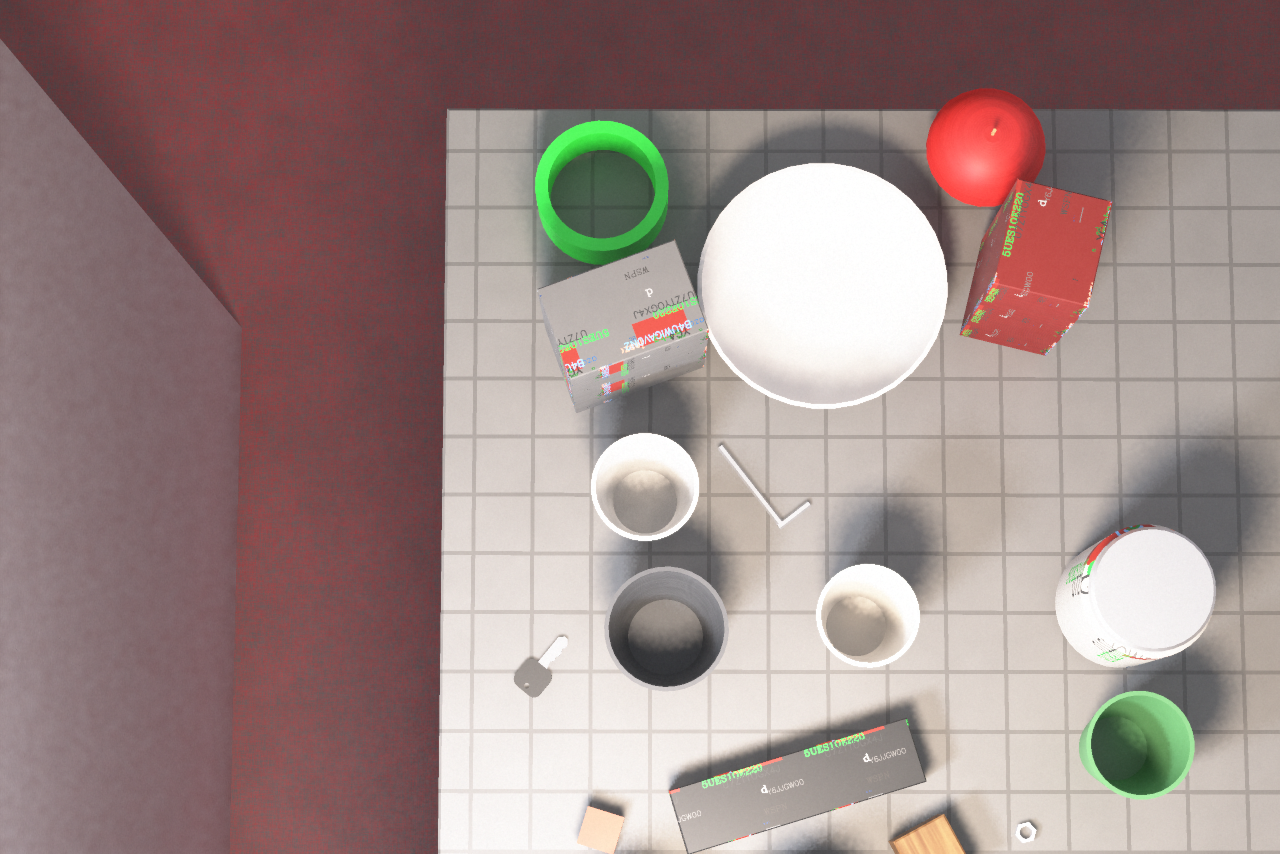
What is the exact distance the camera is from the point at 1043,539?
73.76 inches

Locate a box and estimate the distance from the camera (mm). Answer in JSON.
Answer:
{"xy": [625, 326], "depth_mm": 1744}

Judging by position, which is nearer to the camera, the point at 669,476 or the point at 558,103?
the point at 669,476

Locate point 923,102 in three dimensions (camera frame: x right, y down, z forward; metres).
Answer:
(0.309, -0.353, 2.886)

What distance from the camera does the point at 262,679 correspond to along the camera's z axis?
9.178 feet

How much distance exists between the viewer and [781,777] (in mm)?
1812

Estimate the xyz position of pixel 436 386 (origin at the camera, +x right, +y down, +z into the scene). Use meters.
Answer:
(-0.218, -0.043, 2.842)

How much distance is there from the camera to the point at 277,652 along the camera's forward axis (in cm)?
280.2

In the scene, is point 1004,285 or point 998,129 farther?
point 998,129

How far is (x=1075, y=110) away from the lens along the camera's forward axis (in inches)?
75.54

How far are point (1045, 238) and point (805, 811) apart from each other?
42.3 cm

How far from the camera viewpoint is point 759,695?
1858 millimetres

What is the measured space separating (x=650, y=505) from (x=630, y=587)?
10.0 centimetres

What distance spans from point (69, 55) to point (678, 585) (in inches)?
53.52

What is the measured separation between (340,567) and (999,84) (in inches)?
34.81

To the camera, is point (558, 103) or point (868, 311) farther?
point (558, 103)

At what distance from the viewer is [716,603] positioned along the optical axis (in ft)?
5.856

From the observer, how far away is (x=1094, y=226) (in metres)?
1.714
